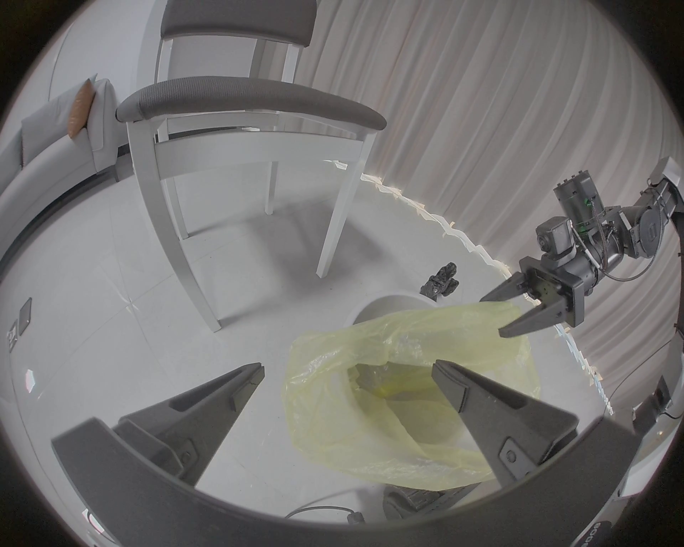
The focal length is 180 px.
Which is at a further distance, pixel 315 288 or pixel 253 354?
pixel 315 288

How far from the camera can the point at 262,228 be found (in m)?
0.638

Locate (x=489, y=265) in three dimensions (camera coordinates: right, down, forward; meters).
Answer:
(1.010, -0.068, 1.062)

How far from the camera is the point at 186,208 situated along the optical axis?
58.9 centimetres

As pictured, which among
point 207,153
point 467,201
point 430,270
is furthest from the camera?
point 467,201

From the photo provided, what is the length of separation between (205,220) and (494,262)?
1.688m

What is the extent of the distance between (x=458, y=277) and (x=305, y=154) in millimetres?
871

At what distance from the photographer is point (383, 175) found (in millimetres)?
1251

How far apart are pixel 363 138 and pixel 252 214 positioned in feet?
1.832

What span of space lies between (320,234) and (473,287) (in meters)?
0.780

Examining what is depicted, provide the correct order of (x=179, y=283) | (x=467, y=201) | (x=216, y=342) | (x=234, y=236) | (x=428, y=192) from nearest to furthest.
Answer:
(x=216, y=342)
(x=179, y=283)
(x=234, y=236)
(x=467, y=201)
(x=428, y=192)

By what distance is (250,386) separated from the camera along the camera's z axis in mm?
78

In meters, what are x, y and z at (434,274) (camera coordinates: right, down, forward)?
(0.407, -0.001, 0.766)

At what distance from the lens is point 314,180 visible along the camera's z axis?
1.042 m

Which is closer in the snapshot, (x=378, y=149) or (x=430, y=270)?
(x=430, y=270)

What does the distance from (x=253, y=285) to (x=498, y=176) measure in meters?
1.390

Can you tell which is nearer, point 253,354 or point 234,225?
point 253,354

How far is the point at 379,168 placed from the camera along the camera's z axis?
4.132ft

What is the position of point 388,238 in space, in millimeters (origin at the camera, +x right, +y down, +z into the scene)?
(212, -172, 841)

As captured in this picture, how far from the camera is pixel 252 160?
0.633ft

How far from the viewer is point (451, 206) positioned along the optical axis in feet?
3.711

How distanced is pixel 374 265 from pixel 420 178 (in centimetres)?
84.4

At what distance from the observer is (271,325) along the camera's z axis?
16.78 inches
